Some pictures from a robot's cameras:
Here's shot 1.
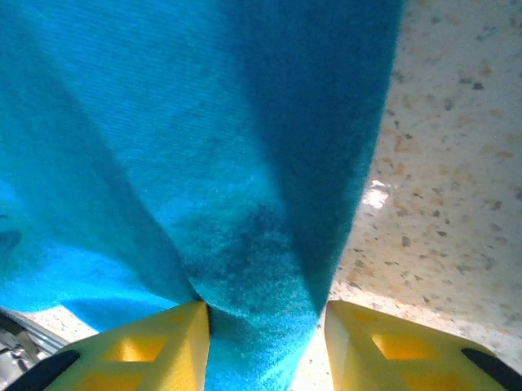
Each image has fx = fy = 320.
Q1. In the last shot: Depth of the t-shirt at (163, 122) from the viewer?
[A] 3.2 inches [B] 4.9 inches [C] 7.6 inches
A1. A

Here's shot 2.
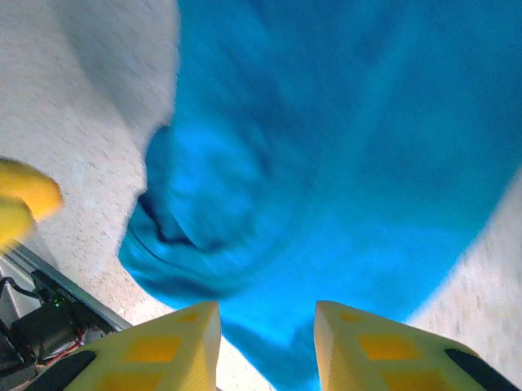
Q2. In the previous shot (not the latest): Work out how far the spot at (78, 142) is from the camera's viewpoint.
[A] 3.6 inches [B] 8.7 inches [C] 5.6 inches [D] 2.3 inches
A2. A

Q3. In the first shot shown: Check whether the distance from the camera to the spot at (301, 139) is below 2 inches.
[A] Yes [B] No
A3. B

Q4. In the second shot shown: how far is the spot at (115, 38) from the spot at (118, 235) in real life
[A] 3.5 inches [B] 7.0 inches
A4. B

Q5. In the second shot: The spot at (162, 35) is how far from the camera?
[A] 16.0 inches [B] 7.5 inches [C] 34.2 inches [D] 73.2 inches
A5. B

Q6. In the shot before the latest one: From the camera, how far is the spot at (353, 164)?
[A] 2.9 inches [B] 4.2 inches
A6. A

